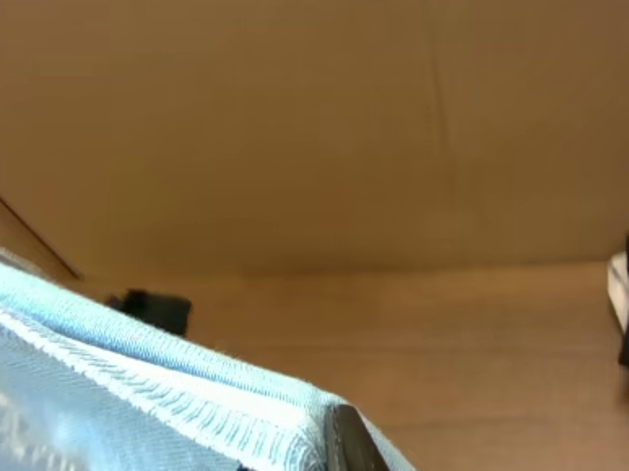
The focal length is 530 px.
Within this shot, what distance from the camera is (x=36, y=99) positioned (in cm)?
78.7

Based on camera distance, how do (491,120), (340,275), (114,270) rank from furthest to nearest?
(114,270) > (340,275) > (491,120)

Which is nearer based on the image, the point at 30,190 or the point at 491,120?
the point at 491,120

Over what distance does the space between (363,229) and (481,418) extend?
327 millimetres

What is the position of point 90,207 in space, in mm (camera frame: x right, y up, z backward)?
(-406, 51, -954)

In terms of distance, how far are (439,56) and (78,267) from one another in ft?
2.850

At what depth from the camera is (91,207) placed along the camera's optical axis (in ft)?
3.129

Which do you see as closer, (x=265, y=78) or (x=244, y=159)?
(x=265, y=78)

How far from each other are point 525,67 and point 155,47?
0.449m

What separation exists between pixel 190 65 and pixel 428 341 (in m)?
0.492

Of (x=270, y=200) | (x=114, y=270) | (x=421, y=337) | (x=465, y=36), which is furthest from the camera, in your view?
(x=114, y=270)

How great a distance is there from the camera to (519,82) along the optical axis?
600 mm

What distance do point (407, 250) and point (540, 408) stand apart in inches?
12.18

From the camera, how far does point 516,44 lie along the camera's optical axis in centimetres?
57.1

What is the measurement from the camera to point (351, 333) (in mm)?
804

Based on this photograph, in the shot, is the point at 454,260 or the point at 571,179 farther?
the point at 454,260

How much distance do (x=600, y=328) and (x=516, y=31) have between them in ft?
1.262

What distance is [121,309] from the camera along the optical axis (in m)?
1.024

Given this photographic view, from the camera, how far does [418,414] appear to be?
2.165ft

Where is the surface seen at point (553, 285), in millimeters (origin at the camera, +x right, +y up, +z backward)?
(339, -70, -747)

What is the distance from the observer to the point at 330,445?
7.4 centimetres

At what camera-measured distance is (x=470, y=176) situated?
0.710 m

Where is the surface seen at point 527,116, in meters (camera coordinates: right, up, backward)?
(0.254, 0.142, -0.628)
